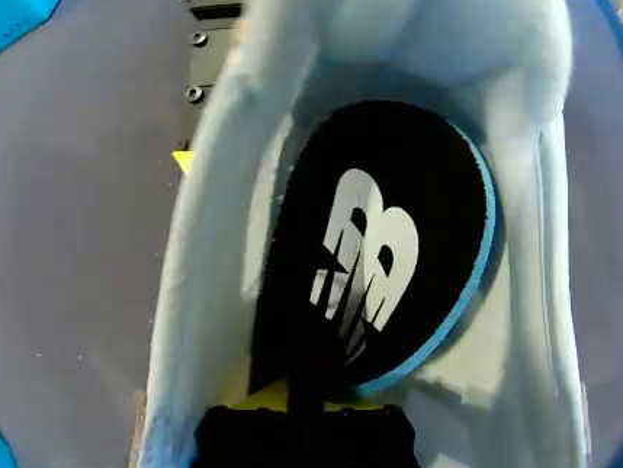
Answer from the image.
Question: How far does the point at 132,131 lie from the point of view of this shot? Tell me briefly.
Answer: Roughly 14.1 cm from the viewpoint.

Question: How far does the point at 131,239 lie from the point of view of this shot? Tell me briefly.
Answer: Roughly 13.6 cm from the viewpoint.

Question: How far does the point at 74,445 lie from the point of view of this shot? Tell me briefly.
Answer: Roughly 12.5 cm from the viewpoint.

Question: How far does the point at 53,157 lie from the point of view of this shot? Tell me briefly.
Answer: Roughly 14.2 cm from the viewpoint.

Question: How far does the point at 147,353 lie from the point of view of this shot? Tell me briefly.
Answer: Roughly 13.1 cm from the viewpoint.

Question: How far does the point at 179,130 lie from the point of view of this shot? Tell me briefly.
Answer: Roughly 14.1 cm from the viewpoint.

Question: what depth is the point at 93,121 at
Tell me briefly.
Answer: The camera is 14.3 cm from the point at 93,121.

